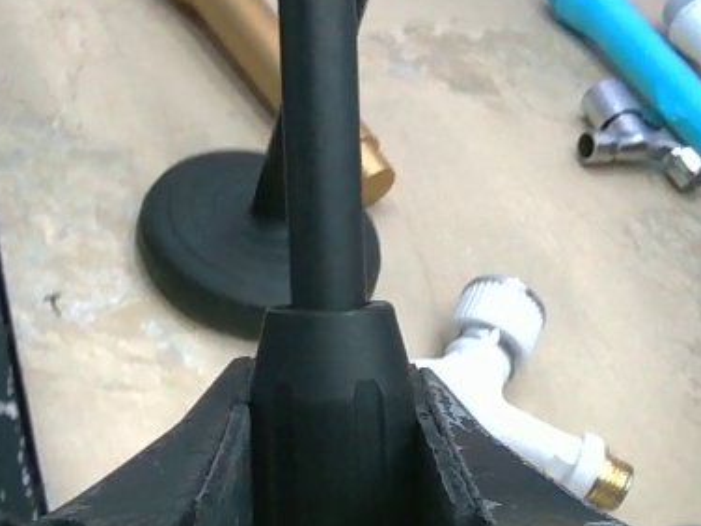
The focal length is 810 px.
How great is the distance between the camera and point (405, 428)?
11.2cm

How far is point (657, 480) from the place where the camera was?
0.338 meters

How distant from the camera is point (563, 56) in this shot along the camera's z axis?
59.3cm

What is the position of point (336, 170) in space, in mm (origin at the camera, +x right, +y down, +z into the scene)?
(-2, -13, 117)

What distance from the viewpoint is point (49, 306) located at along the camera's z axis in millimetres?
318

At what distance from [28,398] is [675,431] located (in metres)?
0.273

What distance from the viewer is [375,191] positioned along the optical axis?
40.4 cm

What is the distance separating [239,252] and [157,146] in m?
0.094

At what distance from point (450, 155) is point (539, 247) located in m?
0.078

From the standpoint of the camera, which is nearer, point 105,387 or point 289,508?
point 289,508

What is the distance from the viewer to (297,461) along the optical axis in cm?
10.8

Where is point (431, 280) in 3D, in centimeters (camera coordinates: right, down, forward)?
(3.8, 0.9, 38.8)

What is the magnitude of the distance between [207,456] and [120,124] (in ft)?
1.111

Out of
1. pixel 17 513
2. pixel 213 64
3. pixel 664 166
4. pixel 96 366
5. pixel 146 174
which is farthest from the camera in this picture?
pixel 664 166

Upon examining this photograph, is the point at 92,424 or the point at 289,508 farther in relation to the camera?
the point at 92,424

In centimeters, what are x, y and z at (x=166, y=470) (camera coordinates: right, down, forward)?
(-2.1, 2.4, 9.3)

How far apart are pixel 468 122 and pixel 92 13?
9.08 inches

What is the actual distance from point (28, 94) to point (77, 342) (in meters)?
0.160

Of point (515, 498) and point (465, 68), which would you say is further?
point (465, 68)

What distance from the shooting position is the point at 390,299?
0.372 meters

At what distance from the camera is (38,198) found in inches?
14.06

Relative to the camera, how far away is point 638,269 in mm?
438

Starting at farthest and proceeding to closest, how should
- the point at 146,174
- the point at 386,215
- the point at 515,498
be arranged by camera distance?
1. the point at 386,215
2. the point at 146,174
3. the point at 515,498
